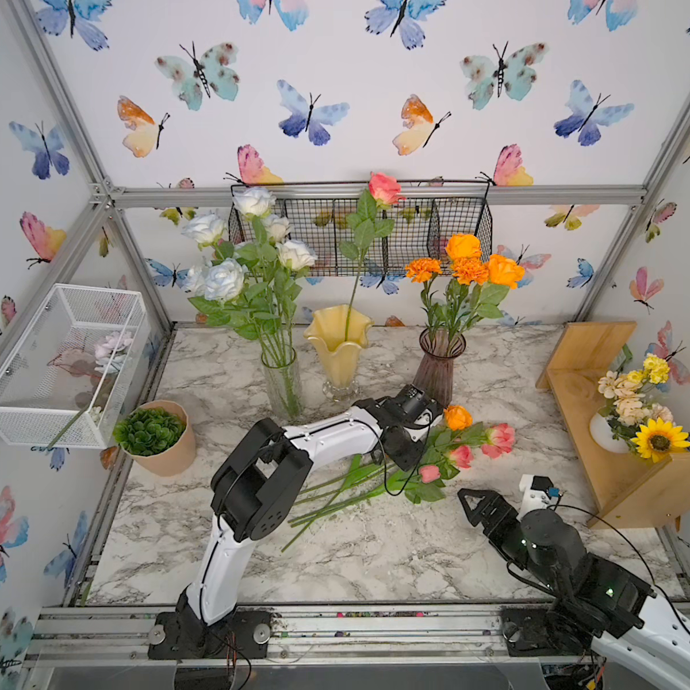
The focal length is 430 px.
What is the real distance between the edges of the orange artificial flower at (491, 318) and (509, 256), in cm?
12.0
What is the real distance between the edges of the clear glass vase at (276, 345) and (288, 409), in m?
0.159
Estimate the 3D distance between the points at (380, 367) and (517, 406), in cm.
35.4
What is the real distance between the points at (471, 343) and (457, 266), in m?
0.414
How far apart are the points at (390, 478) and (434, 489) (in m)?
0.097
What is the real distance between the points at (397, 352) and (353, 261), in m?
0.354
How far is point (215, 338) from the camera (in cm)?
121.2
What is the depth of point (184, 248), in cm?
78.9
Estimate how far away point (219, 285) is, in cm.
75.7
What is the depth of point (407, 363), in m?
1.152
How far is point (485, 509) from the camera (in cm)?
70.4
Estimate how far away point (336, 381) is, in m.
1.012
